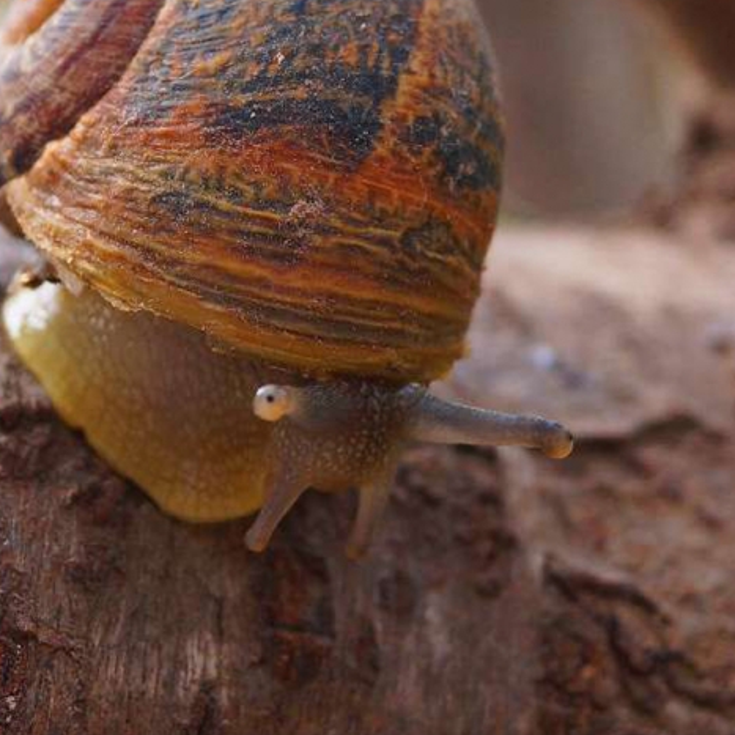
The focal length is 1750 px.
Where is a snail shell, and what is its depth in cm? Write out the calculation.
Position in the image: (255, 131)
Edge pixels: (5, 22), (487, 235)
Size in the image = √((487 - 5)² + (235 - 22)²) = 527 px
True size ≈ 2.8 cm
Distance from the camera = focal length × true size / size in the image = 1750 × 2.8 / 527 = 9.3 cm
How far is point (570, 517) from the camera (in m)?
0.112
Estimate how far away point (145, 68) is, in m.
0.093
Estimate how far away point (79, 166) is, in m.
0.094
